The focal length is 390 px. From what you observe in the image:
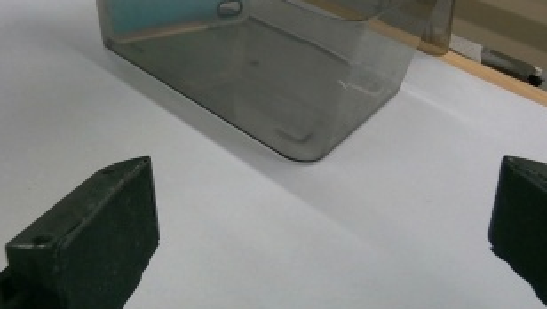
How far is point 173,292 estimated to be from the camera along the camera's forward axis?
17.5 centimetres

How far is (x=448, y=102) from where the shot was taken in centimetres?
34.4

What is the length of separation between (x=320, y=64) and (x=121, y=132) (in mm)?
135

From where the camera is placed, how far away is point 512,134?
0.317 m

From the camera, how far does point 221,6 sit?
0.224 metres

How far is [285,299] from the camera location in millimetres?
179

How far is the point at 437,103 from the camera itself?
339 mm

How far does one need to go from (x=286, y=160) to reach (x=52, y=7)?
0.946ft

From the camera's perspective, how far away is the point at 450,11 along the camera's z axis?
1.097ft

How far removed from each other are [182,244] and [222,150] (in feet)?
0.250

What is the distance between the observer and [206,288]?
178mm

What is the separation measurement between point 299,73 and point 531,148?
0.221 meters

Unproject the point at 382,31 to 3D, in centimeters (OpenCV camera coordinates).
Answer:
(6.3, -7.1, 21.9)

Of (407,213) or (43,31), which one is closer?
(407,213)

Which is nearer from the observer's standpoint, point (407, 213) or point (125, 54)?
point (407, 213)

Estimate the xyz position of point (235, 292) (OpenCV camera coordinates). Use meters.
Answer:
(-0.017, 0.063, 0.178)

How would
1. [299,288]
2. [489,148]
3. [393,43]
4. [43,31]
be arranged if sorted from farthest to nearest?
[43,31], [489,148], [393,43], [299,288]

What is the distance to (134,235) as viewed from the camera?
0.282 feet

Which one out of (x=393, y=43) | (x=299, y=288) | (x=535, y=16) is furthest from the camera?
(x=535, y=16)

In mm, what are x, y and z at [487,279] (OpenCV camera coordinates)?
(115, 67, 201)

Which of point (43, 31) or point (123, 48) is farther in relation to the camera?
point (43, 31)

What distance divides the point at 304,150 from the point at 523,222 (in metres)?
0.170

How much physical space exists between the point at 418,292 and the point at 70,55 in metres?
0.303
